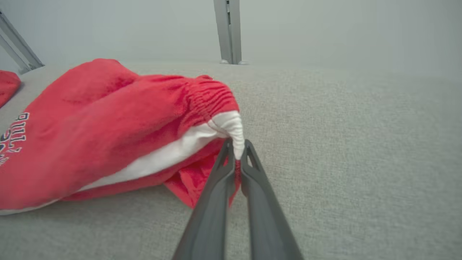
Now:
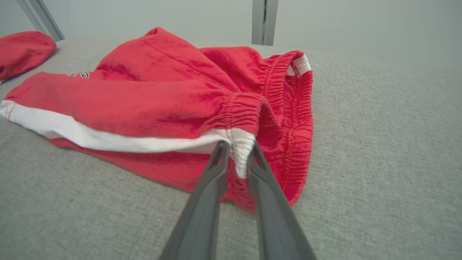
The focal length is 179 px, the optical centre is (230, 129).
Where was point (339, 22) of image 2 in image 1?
[300, 30]
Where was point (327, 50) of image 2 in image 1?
[292, 56]
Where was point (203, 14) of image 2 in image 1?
[170, 30]
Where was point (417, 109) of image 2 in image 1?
[341, 130]
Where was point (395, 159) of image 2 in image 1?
[304, 189]
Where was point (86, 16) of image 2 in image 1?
[58, 39]
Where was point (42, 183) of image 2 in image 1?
out of view
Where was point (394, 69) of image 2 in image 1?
[333, 85]
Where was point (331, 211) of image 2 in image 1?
[232, 248]
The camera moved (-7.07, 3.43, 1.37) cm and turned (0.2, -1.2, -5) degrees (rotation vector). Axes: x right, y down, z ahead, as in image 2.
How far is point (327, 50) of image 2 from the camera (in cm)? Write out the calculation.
In image 1: (292, 56)
Lens distortion: small
Corrected for the turn = (292, 56) rotated by (-0.2, 1.2, 5) degrees = (302, 62)
Shift in x = 302 - 327 = -25 px
Pixels from centre = 302 - 230 = 72 px
Depth = (focal length * move right - pixels from centre * move ahead) / shift = (179 * (-7.07) - 72 * 1.37) / (-25) = (-1265.53 - 98.64) / (-25) = -1364.17 / (-25) = 54.6 cm
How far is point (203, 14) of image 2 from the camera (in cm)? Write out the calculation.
In image 1: (170, 30)
Lens distortion: small
Corrected for the turn = (170, 30) rotated by (-0.2, 1.2, 5) degrees = (183, 27)
Shift in x = 183 - 203 = -20 px
Pixels from centre = 183 - 230 = -47 px
Depth = (focal length * move right - pixels from centre * move ahead) / shift = (179 * (-7.07) - (-47) * 1.37) / (-20) = (-1265.53 - (-64.39)) / (-20) = -1201.14 / (-20) = 60.1 cm
